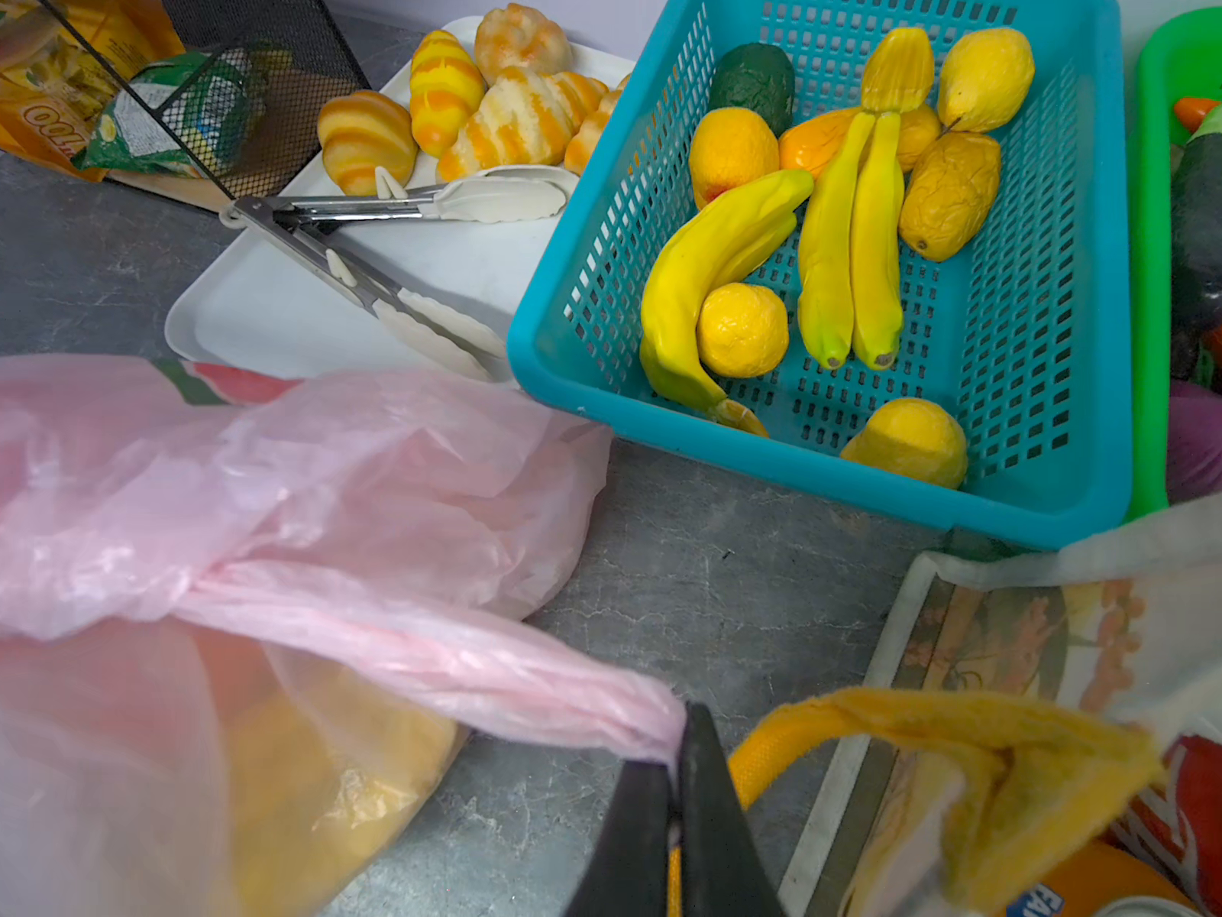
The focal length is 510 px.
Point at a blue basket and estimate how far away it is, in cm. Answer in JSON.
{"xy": [1017, 338], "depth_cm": 27.6}
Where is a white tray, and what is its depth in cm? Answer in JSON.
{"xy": [259, 316], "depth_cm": 37.8}
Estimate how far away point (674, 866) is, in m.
0.073
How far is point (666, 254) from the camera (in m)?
0.301
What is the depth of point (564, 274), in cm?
25.2
